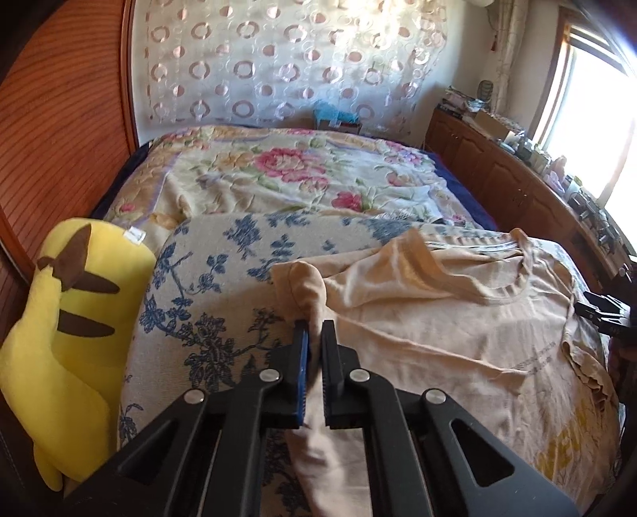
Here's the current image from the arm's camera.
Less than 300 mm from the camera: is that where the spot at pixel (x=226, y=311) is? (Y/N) Y
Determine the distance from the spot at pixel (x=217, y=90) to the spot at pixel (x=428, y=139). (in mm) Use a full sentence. The distance of the spot at pixel (x=217, y=90) from the spot at pixel (x=428, y=139) is about 1790 mm.
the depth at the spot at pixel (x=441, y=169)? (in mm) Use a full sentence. The distance between the lens and the spot at pixel (x=441, y=169) is 1114 mm.
